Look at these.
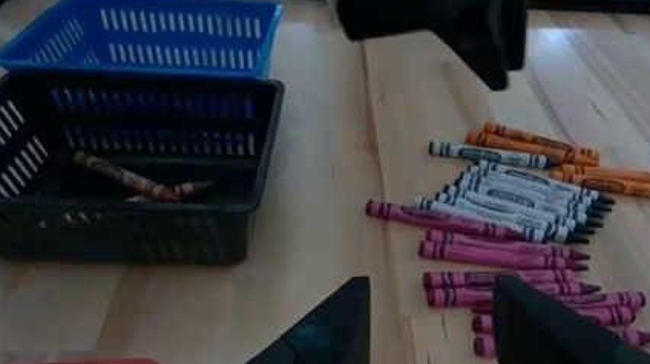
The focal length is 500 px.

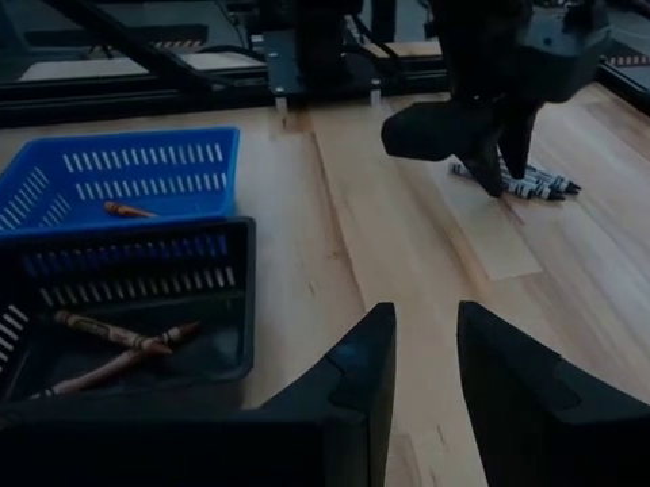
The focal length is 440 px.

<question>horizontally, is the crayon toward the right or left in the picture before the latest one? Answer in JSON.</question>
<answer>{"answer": "right"}</answer>
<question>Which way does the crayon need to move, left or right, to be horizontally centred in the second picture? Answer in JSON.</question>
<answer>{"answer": "right"}</answer>
